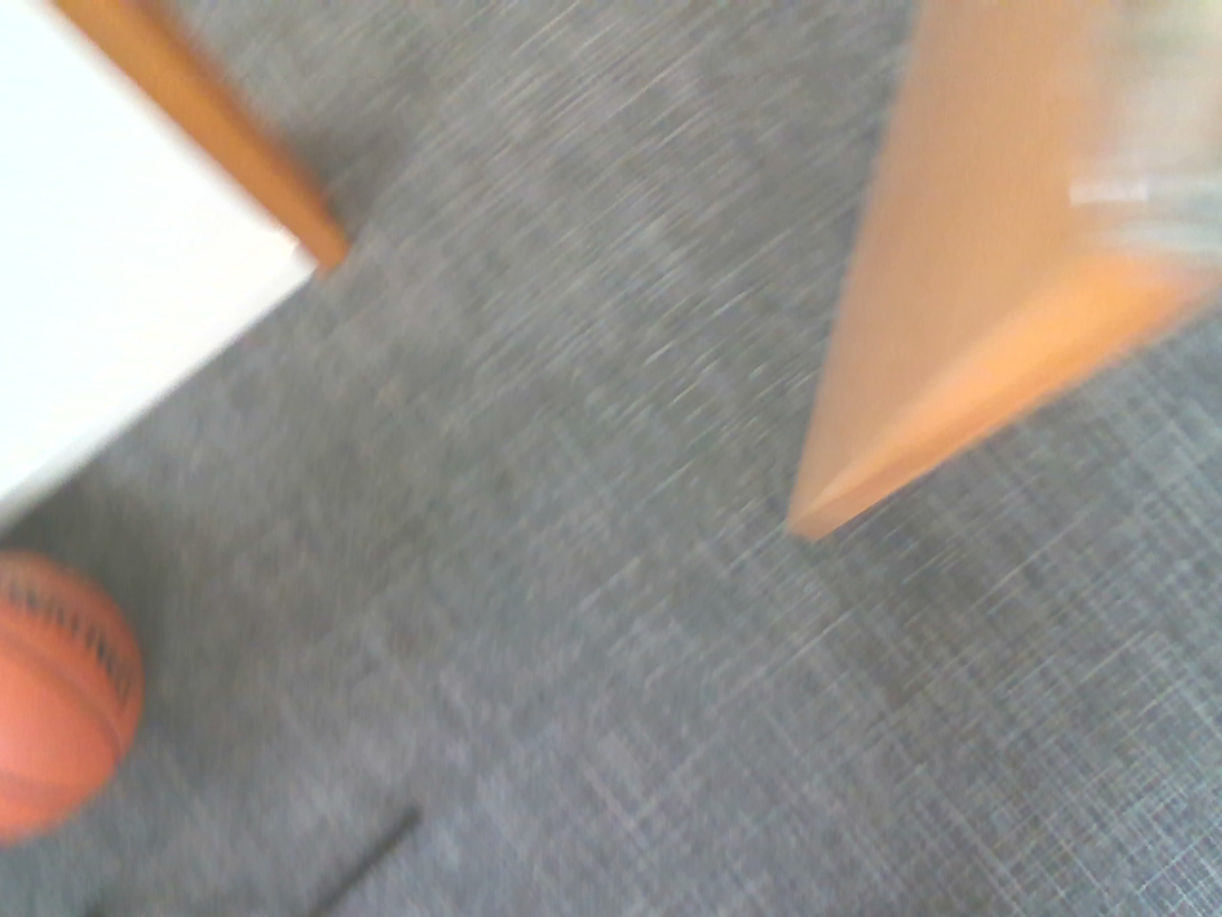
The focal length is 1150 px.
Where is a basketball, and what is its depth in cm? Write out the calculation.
Position in the image: (62, 698)
Endpoints: (72, 572), (72, 810)
Span in pixels = 810 - 572 = 238 px
Real span: about 20.8 cm
Distance from the camera = focal length * real span / span in pixels = 1150 * 20.8 / 238 = 100.5 cm
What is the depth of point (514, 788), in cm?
109.0
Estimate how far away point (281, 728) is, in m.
1.11
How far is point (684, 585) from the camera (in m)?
1.10
